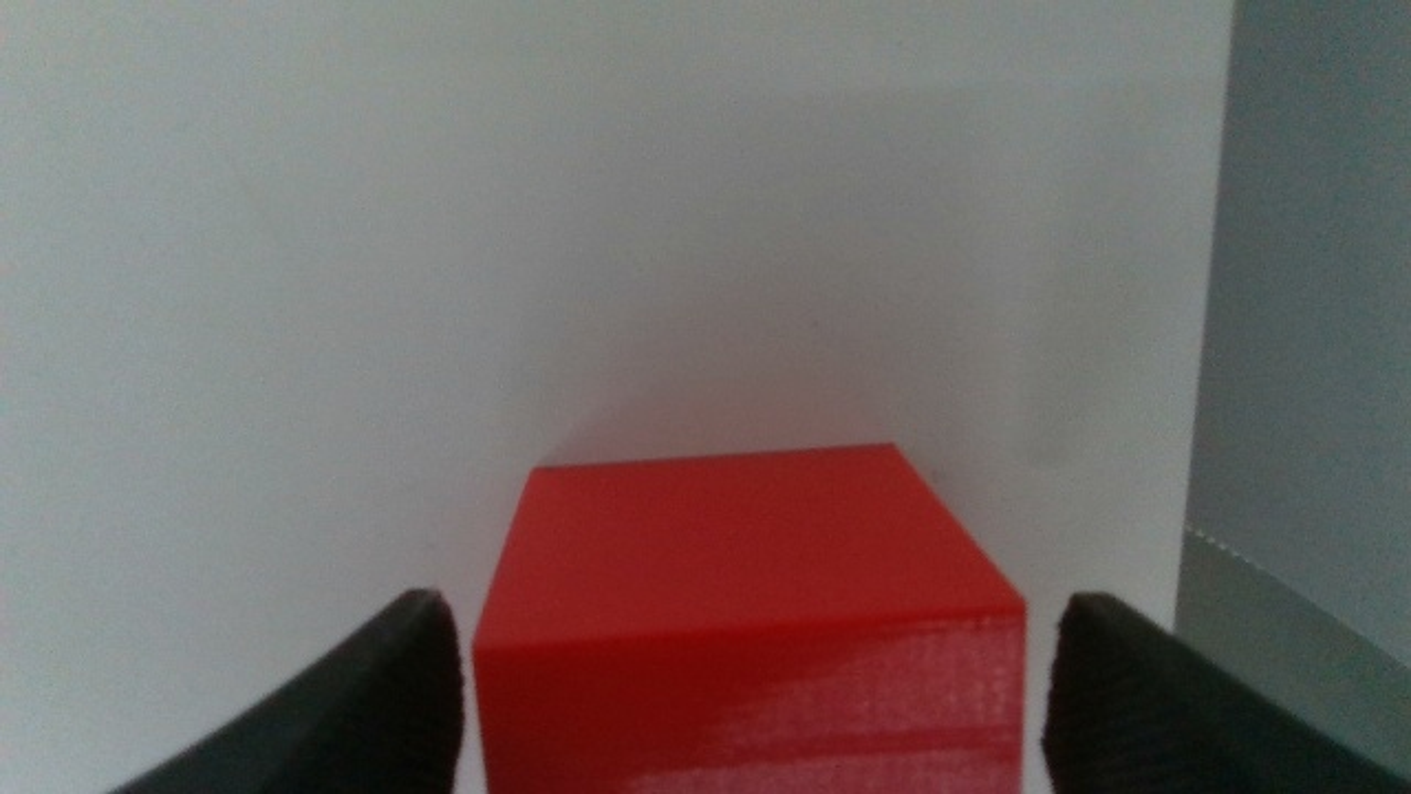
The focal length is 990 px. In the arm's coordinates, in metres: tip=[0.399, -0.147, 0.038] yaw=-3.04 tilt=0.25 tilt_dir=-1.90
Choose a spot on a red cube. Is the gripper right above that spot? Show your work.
Red cube: pixel (739, 596)
Going straight down, the gripper lands at: (752, 670)
Gap right in the picture ≈ -0.004 m
Gap up in the picture ≈ 0.016 m
Picture right, in the arm's axes = (cos(yaw), sin(yaw)) = (cos(-3.04), sin(-3.04)) = (-0.995, -0.101)
Picture up, in the arm's axes = (-sin(yaw), cos(yaw)) = (0.101, -0.995)
Move = gap right × picture right + gap up × picture up = -0.004 × (-0.995, -0.101) + 0.016 × (0.101, -0.995) = (0.006, -0.016) m
Target = tip + move = (0.399, -0.147) + (0.006, -0.016) = (0.405, -0.163) m
Length of the move = √(0.006² + (-0.016)²) = 0.017 m
Lined up (within 0.02 m)? 0.017 < 0.02, so yes
